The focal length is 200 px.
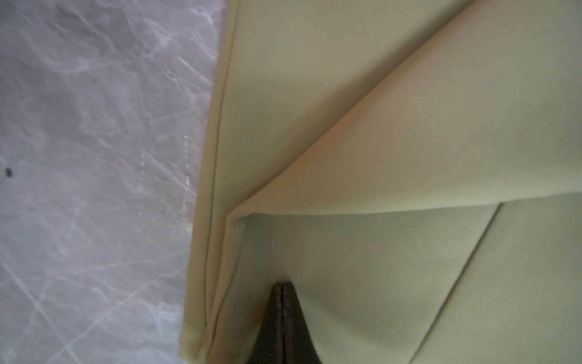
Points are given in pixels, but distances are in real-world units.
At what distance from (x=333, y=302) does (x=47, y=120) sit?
0.152m

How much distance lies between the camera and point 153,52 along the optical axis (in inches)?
3.47

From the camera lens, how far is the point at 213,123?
9.1cm

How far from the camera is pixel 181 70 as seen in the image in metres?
0.089

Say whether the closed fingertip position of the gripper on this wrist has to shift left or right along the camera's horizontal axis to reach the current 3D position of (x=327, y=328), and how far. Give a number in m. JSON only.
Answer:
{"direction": "right", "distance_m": 0.023}

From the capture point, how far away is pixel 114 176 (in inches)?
3.65

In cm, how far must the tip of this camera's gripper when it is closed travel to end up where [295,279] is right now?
0.9

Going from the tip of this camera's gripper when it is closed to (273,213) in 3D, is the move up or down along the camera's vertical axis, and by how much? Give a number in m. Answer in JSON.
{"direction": "up", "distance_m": 0.036}

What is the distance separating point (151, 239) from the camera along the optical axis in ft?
0.316

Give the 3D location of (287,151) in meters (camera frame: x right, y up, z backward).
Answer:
(0.002, 0.011, -0.093)

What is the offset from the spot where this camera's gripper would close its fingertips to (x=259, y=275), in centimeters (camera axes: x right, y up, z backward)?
(-1.1, 0.7, -0.3)

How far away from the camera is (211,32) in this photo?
0.088 m

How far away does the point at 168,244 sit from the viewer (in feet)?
0.318

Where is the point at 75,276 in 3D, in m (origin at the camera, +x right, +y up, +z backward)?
(-0.099, -0.044, -0.097)

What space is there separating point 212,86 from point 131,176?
5.4cm

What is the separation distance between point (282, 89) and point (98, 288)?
0.123 metres

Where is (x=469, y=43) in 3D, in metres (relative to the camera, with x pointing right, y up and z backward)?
(0.074, 0.050, -0.081)

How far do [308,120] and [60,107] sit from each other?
0.109 m

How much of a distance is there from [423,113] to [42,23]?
0.162 metres

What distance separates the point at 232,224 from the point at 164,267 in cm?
3.9

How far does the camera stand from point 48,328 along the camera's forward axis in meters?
0.099

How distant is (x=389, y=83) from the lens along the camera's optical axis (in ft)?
0.276
